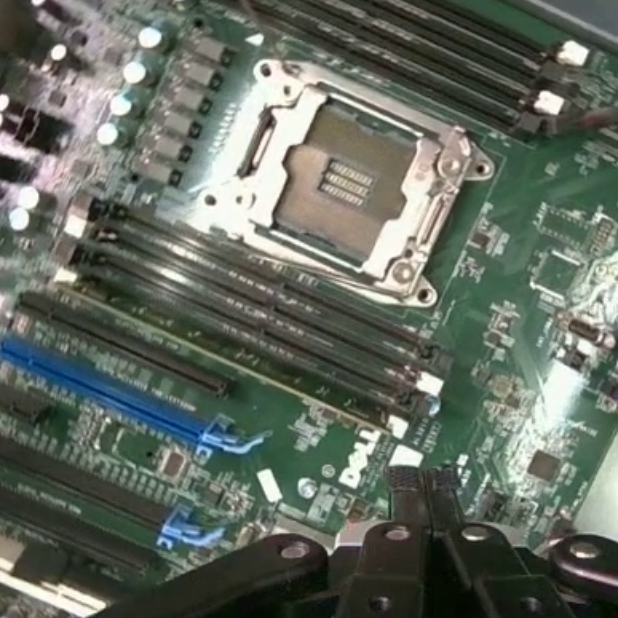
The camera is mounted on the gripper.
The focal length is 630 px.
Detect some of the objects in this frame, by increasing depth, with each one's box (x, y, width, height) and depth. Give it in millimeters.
- cylindrical capacitor: [123, 51, 40, 35]; 245 mm
- cylindrical capacitor: [109, 88, 40, 30]; 246 mm
- black PCIe slot: [16, 292, 216, 104]; 249 mm
- black PCIe slot: [105, 209, 334, 157]; 253 mm
- black RAM slot: [112, 227, 305, 159]; 253 mm
- black PCIe slot: [112, 224, 310, 146]; 254 mm
- black PCIe slot: [97, 254, 317, 145]; 255 mm
- black PCIe slot: [77, 267, 343, 153]; 257 mm

